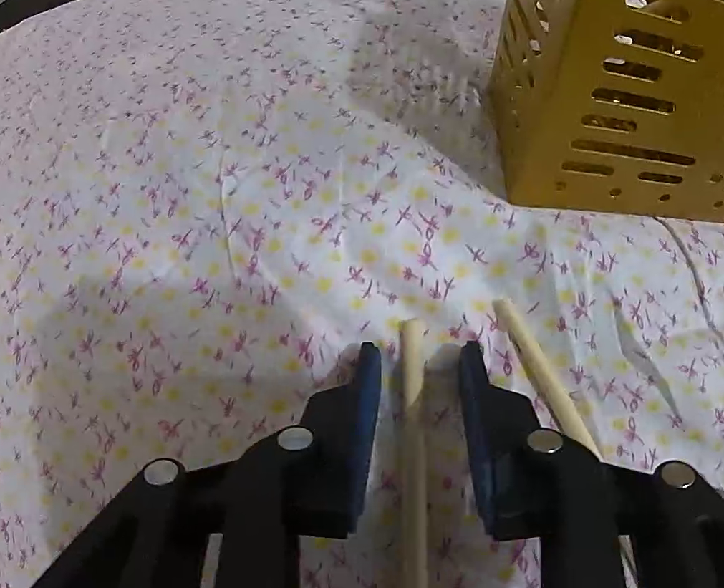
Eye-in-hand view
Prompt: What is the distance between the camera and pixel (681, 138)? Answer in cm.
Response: 10.8 cm

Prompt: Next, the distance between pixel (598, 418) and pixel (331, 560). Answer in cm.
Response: 8.4 cm

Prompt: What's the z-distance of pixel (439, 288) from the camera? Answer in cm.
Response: 13.3 cm

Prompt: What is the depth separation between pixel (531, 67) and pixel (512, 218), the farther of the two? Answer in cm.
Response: 2.6 cm

